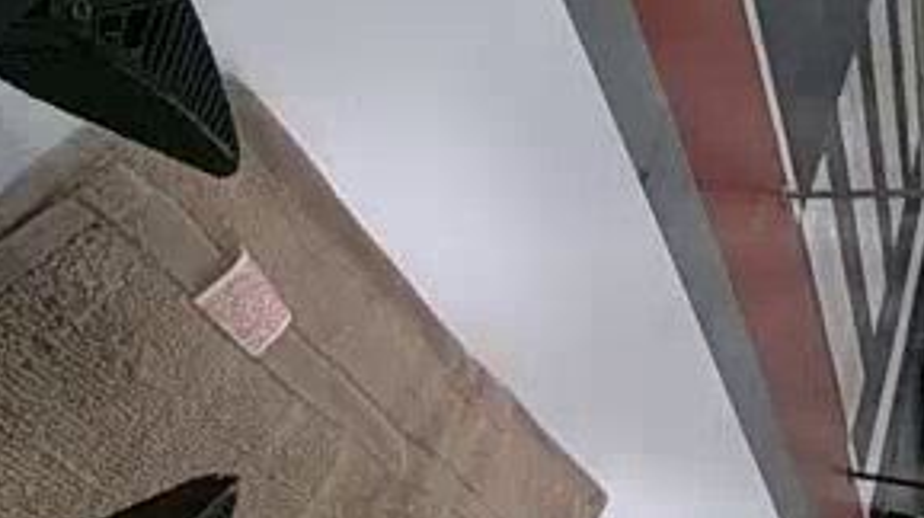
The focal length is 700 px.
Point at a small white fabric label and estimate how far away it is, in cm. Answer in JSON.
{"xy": [241, 302], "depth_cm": 22.0}
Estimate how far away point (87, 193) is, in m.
0.18
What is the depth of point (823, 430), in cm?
429.3
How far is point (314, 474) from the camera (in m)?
0.25
